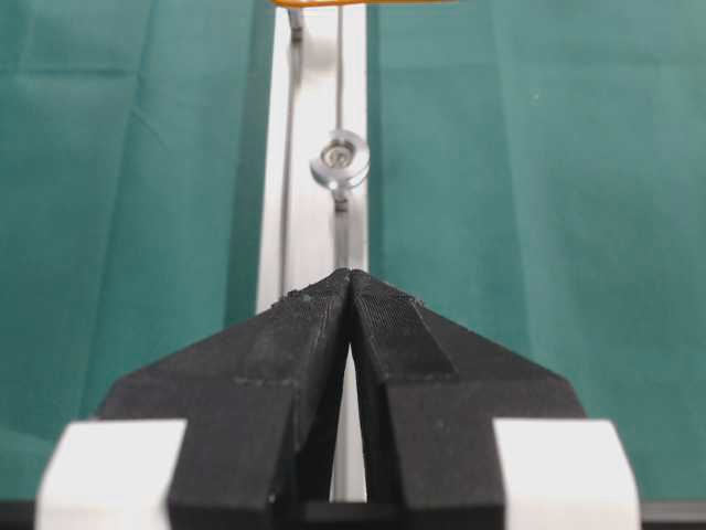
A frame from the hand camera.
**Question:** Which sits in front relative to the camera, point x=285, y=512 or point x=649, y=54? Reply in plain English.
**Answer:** Comparing how far point x=285, y=512 and point x=649, y=54 are from the camera, the nearer is point x=285, y=512.

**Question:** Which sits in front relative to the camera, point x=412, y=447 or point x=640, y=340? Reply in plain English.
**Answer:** Comparing how far point x=412, y=447 and point x=640, y=340 are from the camera, the nearer is point x=412, y=447.

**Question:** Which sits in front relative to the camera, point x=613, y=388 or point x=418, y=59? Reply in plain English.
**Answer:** Comparing how far point x=613, y=388 and point x=418, y=59 are from the camera, the nearer is point x=613, y=388.

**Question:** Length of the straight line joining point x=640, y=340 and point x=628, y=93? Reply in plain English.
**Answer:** Going straight from point x=640, y=340 to point x=628, y=93 covers 18.1 centimeters.

